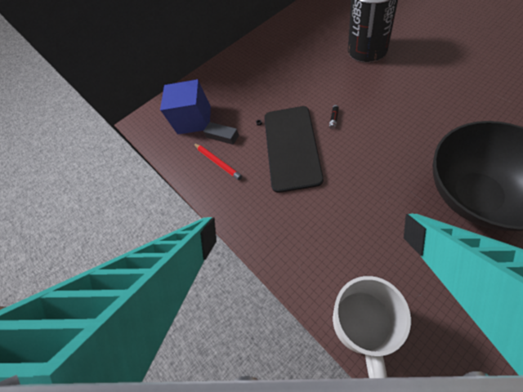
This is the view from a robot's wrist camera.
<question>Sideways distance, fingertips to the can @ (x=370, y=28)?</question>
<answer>12.3 cm to the right</answer>
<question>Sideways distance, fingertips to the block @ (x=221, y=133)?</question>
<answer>12.1 cm to the left</answer>
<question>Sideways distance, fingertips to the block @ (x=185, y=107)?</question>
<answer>17.3 cm to the left</answer>
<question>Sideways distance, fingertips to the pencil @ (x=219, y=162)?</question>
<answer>12.0 cm to the left</answer>
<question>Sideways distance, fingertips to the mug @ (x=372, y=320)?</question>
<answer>8.1 cm to the right</answer>
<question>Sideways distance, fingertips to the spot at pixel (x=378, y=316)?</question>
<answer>8.9 cm to the right</answer>
